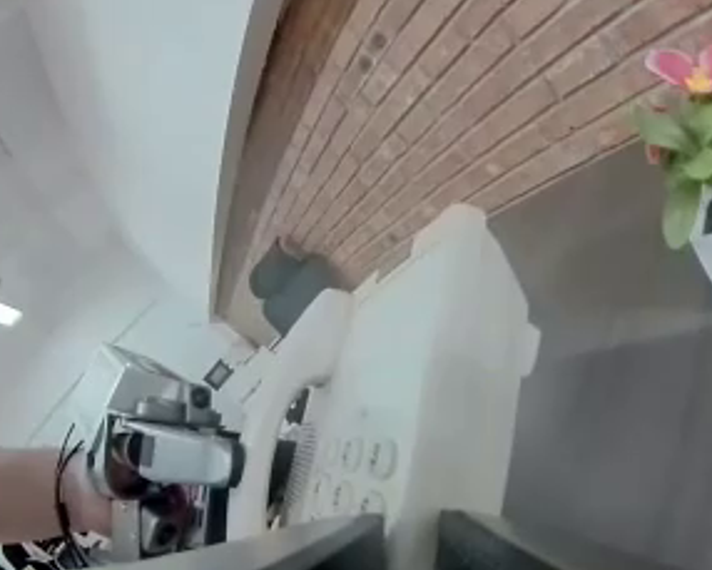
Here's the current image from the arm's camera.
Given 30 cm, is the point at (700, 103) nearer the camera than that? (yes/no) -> Yes.
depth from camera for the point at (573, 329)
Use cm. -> I'd say 30.2 cm.
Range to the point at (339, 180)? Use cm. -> Roughly 115.1 cm.
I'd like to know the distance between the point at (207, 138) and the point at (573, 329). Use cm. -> Looks like 123.7 cm.
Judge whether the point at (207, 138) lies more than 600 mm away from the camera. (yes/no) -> Yes.
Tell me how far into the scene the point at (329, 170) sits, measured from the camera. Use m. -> Somewhere near 1.147 m.
